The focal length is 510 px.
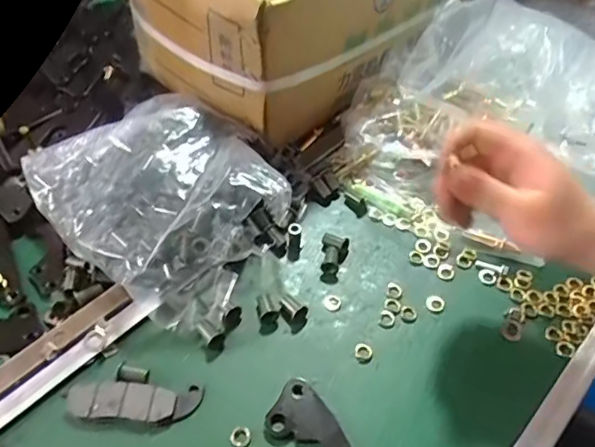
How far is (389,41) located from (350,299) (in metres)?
0.280

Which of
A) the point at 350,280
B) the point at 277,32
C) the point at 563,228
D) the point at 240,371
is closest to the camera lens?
the point at 563,228

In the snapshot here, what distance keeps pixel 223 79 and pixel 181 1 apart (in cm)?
7.2

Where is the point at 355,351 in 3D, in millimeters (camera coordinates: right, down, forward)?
(42, 93, 372)

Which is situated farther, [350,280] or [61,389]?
[350,280]

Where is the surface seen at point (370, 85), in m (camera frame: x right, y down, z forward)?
(0.073, -0.138, 0.513)

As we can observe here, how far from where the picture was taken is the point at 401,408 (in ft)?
1.131

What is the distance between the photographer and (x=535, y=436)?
32.6cm

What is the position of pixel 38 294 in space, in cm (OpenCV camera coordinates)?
(-20.4, 5.6, 40.3)

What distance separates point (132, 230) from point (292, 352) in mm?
154

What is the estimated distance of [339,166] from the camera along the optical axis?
49.2 centimetres

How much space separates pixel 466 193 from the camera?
0.302 meters

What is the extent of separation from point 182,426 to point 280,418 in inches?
2.54

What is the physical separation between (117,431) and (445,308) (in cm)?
24.8

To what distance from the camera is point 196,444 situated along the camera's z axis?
329 millimetres

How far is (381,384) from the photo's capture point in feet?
1.166

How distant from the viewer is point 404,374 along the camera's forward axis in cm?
36.1

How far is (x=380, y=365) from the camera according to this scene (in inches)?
14.39

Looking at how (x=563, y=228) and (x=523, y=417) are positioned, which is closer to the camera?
(x=563, y=228)

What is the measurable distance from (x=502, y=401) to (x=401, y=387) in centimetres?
6.8

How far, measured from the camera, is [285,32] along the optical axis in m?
0.541

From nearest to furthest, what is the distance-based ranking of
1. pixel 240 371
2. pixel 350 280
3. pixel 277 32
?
pixel 240 371 < pixel 350 280 < pixel 277 32

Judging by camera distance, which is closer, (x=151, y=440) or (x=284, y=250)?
(x=151, y=440)
